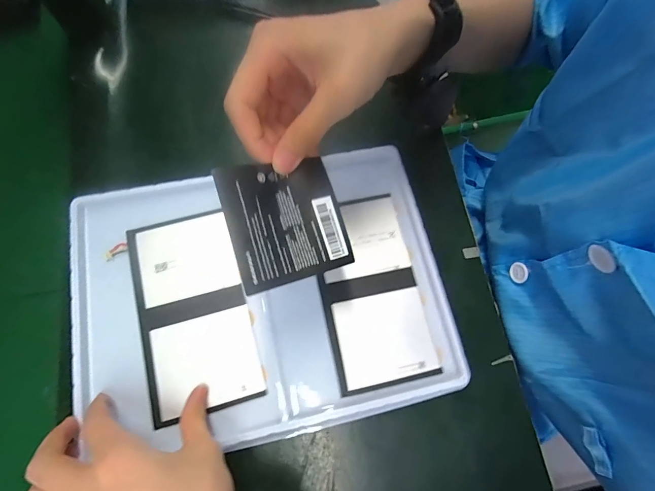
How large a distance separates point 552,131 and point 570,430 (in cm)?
24.1

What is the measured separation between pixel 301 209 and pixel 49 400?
0.888 ft

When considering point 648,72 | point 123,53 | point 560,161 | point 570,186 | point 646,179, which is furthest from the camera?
point 123,53

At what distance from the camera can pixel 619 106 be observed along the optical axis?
0.787ft

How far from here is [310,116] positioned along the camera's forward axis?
219 mm

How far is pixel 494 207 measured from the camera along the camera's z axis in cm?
37.8

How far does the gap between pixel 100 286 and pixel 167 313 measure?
63mm

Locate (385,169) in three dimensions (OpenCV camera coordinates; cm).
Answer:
(5.9, -7.8, 35.2)

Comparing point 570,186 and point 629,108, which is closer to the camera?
point 629,108

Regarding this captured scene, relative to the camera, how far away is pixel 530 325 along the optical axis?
31.5 centimetres

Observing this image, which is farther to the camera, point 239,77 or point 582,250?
point 582,250

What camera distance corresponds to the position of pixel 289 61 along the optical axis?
0.686 feet

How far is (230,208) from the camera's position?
20.7cm

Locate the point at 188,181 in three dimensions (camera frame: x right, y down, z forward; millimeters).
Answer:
(-134, -62, 333)

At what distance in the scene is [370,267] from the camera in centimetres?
32.3

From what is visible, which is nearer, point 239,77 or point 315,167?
point 239,77

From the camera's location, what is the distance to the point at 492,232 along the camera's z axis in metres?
0.376

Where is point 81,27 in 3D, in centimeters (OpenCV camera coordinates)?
(-26.4, -23.4, 37.0)

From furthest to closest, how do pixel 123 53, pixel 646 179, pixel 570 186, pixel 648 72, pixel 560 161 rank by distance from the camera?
pixel 123 53 → pixel 560 161 → pixel 570 186 → pixel 648 72 → pixel 646 179

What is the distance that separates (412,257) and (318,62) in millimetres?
190

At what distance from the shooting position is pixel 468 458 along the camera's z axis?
344 mm

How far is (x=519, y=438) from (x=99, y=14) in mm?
630

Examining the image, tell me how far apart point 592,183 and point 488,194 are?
0.476ft
